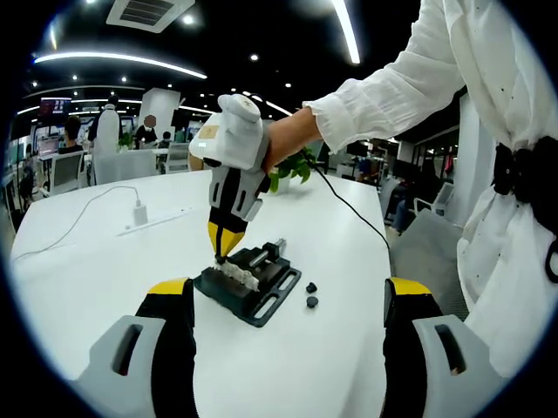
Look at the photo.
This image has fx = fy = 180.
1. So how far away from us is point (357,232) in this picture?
58.6 centimeters
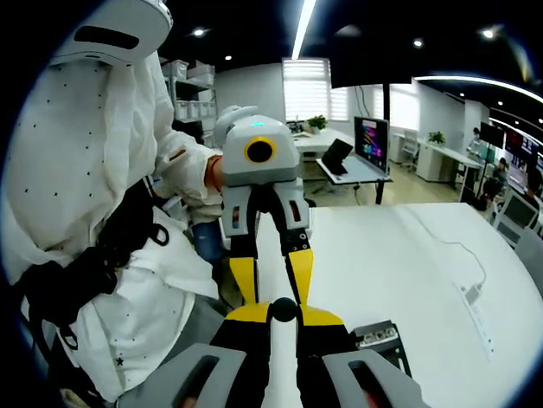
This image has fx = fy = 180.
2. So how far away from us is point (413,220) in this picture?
56.0 centimeters
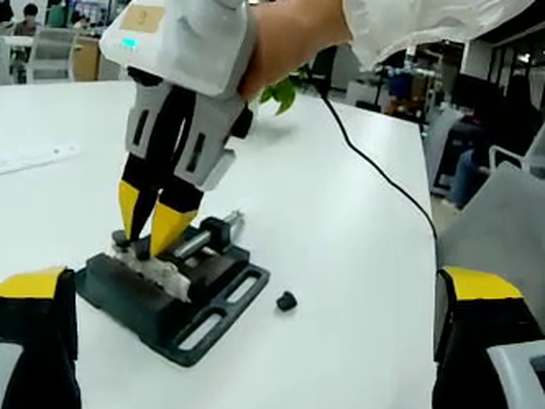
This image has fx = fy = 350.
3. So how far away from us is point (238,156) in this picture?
71.4 centimeters
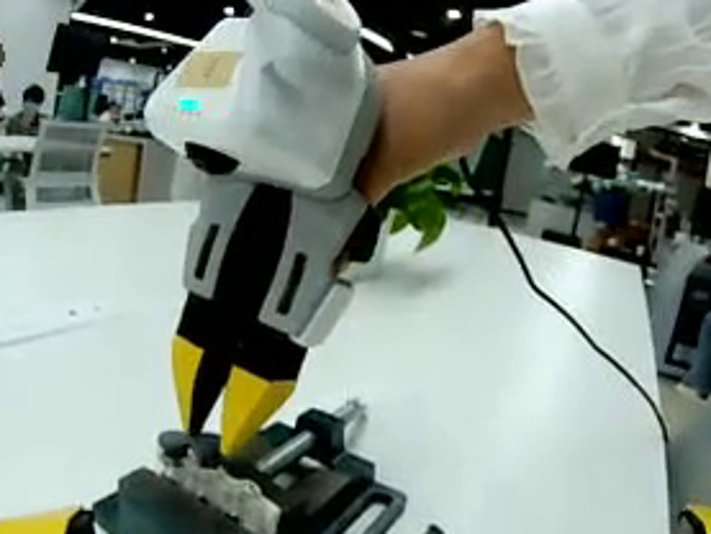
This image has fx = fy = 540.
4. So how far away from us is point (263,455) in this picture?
31.2 centimeters
